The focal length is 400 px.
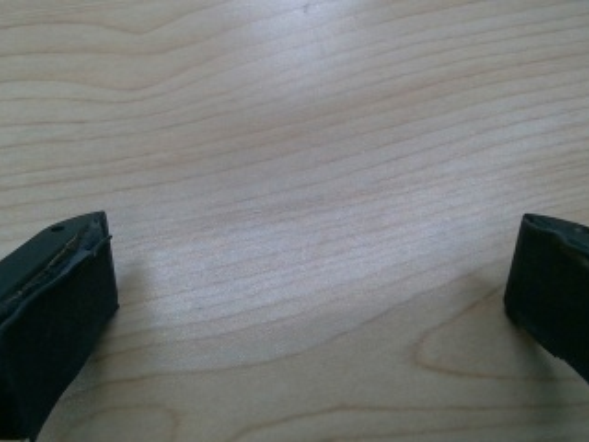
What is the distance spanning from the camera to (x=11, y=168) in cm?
12.7

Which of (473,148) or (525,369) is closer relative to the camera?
(525,369)

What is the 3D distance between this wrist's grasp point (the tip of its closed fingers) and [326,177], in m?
0.03

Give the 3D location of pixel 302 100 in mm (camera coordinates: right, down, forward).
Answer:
(3, -43, 143)

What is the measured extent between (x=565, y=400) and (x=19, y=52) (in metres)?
0.21

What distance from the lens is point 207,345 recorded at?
10.9 centimetres

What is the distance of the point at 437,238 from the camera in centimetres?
12.4

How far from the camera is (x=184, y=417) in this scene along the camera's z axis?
0.335 ft

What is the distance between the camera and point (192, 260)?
11.8cm

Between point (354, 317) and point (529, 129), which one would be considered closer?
point (354, 317)

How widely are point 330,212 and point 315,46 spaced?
6.9cm

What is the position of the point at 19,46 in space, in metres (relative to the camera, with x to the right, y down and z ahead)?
(-0.107, -0.068, 0.148)

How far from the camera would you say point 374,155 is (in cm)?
13.5

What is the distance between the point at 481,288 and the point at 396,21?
10.6cm

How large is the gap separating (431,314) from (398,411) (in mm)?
28

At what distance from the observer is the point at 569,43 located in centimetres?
15.8

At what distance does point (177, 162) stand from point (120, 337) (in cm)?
5.7

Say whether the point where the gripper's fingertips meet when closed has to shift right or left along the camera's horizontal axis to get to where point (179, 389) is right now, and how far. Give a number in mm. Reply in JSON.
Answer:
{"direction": "left", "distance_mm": 33}

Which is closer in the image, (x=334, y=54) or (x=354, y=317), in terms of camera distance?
(x=354, y=317)

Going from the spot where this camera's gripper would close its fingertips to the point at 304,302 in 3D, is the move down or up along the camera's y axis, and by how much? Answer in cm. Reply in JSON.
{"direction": "down", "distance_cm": 2.1}

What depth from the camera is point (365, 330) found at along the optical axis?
11.2 centimetres

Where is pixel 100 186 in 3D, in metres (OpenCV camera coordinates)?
(-0.063, -0.011, 0.126)

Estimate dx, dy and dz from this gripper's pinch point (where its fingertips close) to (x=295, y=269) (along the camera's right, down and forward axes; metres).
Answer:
(-0.002, 0.012, 0.006)

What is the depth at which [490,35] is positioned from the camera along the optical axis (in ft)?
0.52

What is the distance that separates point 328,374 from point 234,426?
28 mm
